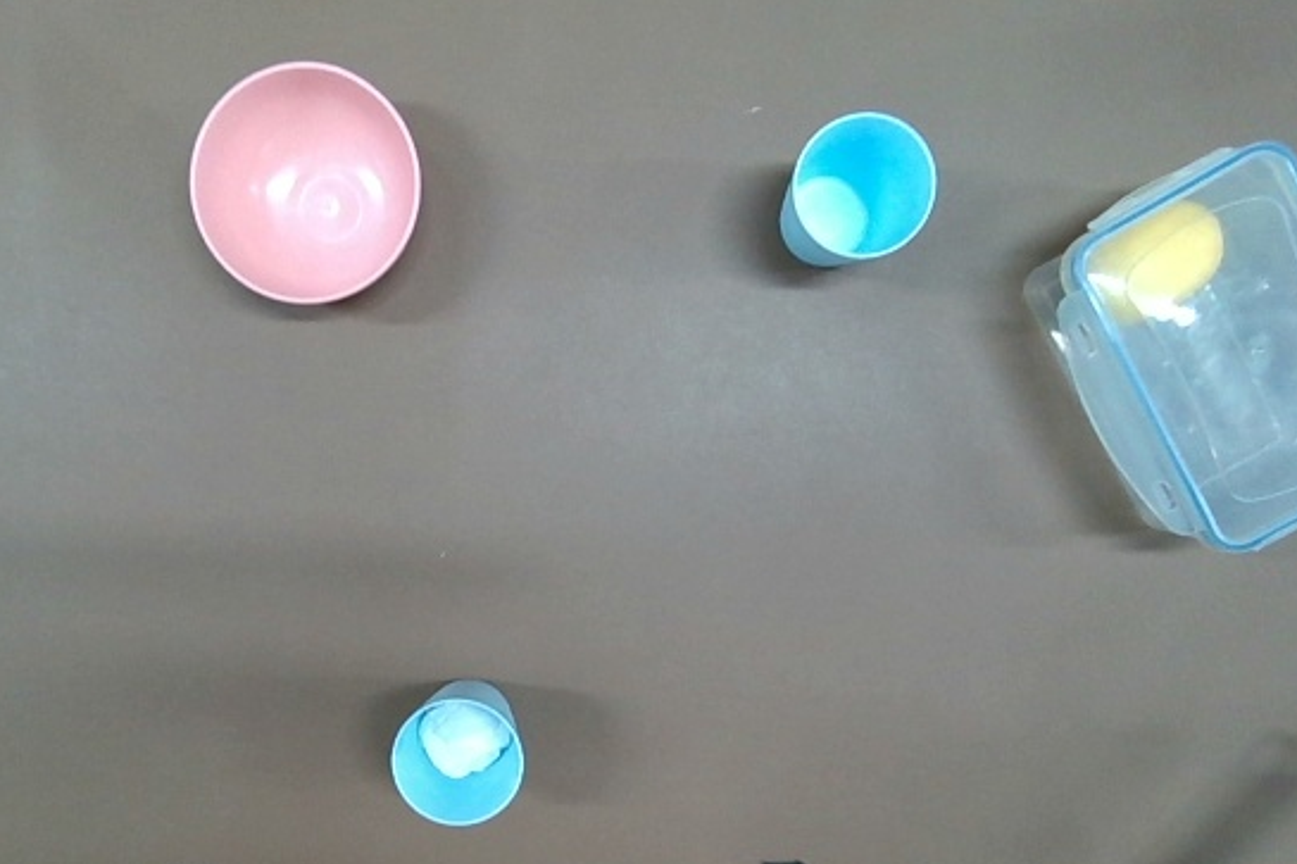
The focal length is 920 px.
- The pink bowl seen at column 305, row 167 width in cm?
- 13.3 centimetres.
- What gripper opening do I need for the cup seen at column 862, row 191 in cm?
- 9.0 centimetres.
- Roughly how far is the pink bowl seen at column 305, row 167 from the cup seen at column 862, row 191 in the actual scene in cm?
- 34.0 centimetres.
